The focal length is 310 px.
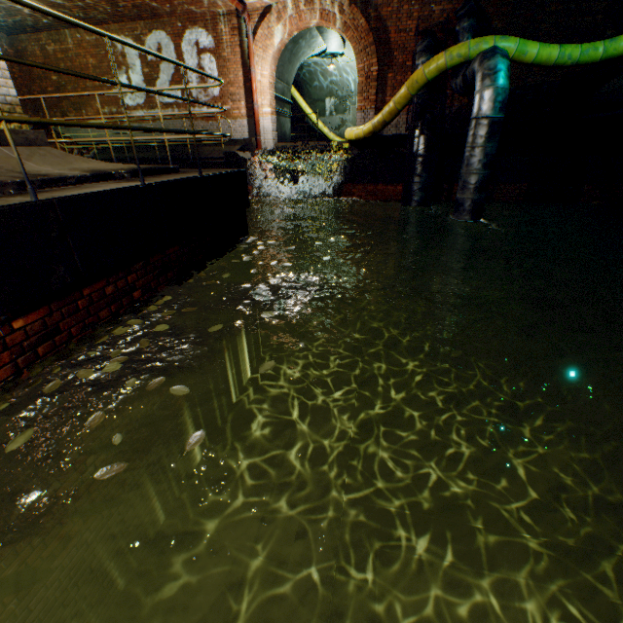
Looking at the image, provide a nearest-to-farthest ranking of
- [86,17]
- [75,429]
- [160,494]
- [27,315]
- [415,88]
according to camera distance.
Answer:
[27,315] → [75,429] → [160,494] → [415,88] → [86,17]

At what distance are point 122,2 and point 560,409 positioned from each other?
1745cm

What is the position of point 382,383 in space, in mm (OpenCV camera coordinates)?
(1882, 1907, 8305)

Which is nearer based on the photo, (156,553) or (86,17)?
(156,553)

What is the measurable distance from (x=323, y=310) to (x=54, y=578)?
29.8 ft

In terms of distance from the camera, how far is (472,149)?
21.1 ft

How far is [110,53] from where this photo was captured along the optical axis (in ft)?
9.77

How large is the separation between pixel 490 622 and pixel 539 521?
1813 millimetres

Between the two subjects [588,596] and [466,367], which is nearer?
[588,596]

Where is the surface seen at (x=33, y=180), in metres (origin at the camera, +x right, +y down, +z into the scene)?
(-2.78, -1.31, 3.12)

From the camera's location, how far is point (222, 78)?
11352 mm

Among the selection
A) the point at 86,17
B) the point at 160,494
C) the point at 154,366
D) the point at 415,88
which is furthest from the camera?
the point at 86,17

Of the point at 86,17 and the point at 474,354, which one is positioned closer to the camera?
the point at 474,354

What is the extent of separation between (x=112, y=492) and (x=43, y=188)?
3.31 meters

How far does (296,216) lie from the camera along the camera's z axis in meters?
11.0

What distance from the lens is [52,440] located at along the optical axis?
271 cm

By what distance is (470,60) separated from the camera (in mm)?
7250

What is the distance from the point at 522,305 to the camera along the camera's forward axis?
10391 millimetres

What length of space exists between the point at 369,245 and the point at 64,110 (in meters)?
14.0

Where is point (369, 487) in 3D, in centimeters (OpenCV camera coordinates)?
(106, 321, 570)

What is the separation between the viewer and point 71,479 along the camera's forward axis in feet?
9.59

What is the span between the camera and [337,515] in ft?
17.0

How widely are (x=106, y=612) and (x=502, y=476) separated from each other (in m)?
6.49
